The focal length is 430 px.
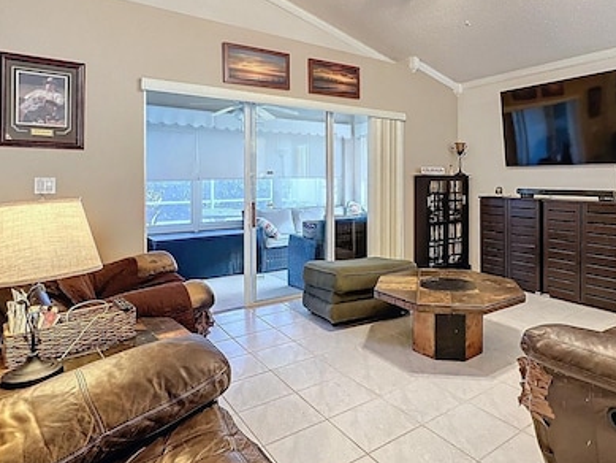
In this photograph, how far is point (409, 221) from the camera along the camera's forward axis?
5.14 meters

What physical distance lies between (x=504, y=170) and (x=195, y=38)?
361cm

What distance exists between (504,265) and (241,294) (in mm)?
2864

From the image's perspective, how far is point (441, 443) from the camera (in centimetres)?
211

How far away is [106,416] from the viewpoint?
135cm

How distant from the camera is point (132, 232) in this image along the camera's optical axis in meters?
3.86

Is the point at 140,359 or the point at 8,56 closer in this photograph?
the point at 140,359

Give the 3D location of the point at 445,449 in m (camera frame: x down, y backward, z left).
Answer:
(0.98, -2.07, -0.65)

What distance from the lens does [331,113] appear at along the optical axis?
4575mm

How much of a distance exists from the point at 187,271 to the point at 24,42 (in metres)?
2.65

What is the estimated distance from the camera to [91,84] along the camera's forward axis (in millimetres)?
3564

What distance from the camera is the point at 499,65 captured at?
444 centimetres

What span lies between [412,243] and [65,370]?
396 cm

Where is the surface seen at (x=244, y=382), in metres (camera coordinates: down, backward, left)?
(0.89, -2.89, 0.34)

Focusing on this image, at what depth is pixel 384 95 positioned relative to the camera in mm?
4820

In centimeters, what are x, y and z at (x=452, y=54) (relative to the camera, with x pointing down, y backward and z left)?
(-199, -449, -163)

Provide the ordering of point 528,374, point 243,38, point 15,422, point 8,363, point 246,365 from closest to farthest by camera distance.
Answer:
point 15,422 < point 528,374 < point 8,363 < point 246,365 < point 243,38

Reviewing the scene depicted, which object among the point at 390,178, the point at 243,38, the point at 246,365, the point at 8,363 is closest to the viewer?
the point at 8,363

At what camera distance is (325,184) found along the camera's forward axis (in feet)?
15.5

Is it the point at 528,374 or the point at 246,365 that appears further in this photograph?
the point at 246,365

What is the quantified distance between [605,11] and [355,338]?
335 cm

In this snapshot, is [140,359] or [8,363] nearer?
[140,359]

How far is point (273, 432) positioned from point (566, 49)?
4092 mm
